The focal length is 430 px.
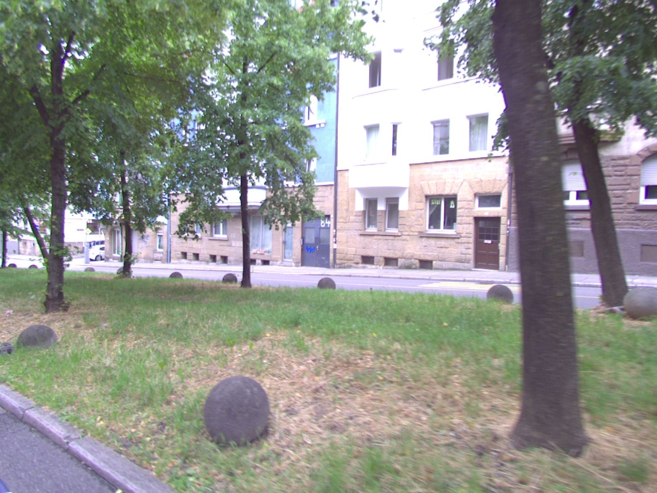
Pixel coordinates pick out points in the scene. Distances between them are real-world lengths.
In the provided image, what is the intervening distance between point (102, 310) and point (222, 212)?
5079mm

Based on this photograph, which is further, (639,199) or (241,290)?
(639,199)

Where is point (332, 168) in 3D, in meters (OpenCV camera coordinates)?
(0.20, -3.95, 22.57)

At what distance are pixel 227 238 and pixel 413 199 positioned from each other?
13.4 m

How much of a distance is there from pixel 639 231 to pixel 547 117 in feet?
48.5

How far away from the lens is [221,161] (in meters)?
9.96

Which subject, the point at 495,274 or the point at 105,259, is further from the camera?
the point at 105,259

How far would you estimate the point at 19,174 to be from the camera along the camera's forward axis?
32.2 feet

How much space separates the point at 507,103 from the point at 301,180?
8.52 meters

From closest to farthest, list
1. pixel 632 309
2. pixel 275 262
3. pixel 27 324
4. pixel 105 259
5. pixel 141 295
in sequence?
pixel 632 309, pixel 27 324, pixel 141 295, pixel 275 262, pixel 105 259

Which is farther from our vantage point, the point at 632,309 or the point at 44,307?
the point at 44,307

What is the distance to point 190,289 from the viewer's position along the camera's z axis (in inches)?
440

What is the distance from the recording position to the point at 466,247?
18.2 metres

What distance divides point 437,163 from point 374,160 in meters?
2.75

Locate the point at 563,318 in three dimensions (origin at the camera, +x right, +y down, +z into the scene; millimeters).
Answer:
(3129, 933, 5930)

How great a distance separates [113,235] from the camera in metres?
39.1

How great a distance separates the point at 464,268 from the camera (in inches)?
722

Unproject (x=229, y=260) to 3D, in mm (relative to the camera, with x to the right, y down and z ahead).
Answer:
(-6437, 896, 27921)

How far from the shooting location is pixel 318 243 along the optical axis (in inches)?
924

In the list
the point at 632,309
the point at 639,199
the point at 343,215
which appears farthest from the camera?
the point at 343,215

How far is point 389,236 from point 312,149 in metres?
9.82

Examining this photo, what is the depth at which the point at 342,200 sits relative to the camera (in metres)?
22.1

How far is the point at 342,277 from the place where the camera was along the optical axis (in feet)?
61.2
